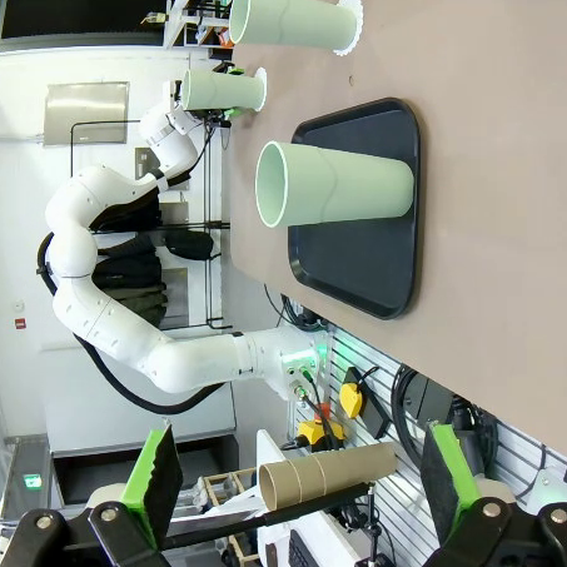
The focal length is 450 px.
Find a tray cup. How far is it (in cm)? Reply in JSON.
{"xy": [307, 184], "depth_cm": 41.2}
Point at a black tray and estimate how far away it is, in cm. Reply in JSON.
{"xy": [359, 264], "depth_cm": 59.4}
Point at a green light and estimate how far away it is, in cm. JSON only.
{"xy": [31, 481], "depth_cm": 400.5}
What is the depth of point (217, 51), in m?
3.83
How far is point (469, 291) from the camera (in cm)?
41.7
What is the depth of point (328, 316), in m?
0.70
